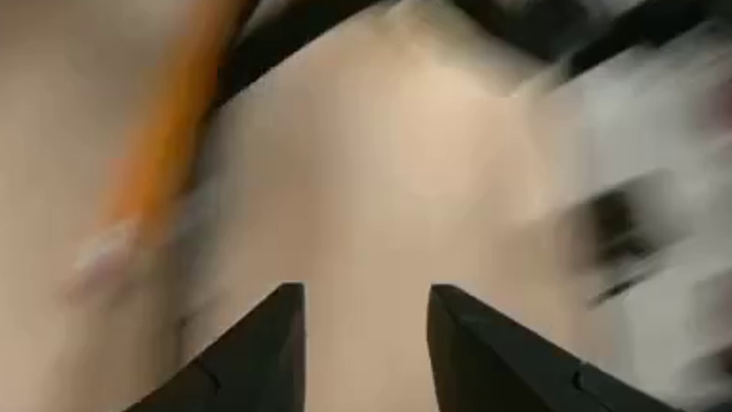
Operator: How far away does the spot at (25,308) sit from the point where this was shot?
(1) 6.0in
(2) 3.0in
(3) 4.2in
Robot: 1
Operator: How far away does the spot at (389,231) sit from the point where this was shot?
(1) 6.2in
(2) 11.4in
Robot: 2
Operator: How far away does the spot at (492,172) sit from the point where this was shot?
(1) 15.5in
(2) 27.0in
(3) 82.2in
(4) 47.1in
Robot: 1
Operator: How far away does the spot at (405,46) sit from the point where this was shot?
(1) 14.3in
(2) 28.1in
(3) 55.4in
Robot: 1
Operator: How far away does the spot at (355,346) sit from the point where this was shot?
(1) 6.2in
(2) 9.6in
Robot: 2
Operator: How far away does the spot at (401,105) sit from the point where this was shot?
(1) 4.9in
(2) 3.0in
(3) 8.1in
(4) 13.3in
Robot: 4
